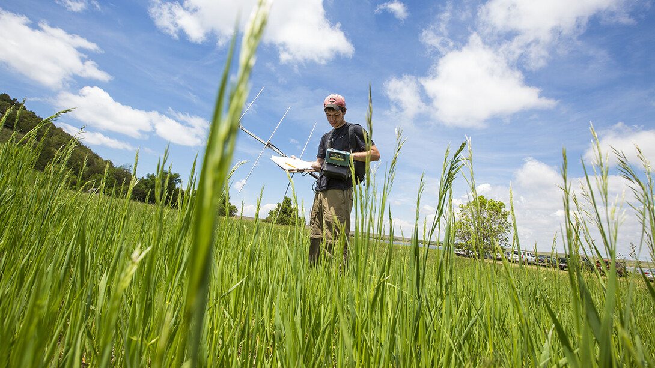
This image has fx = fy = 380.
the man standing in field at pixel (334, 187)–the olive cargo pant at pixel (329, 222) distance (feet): 0.9
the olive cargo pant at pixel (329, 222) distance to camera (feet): 9.6
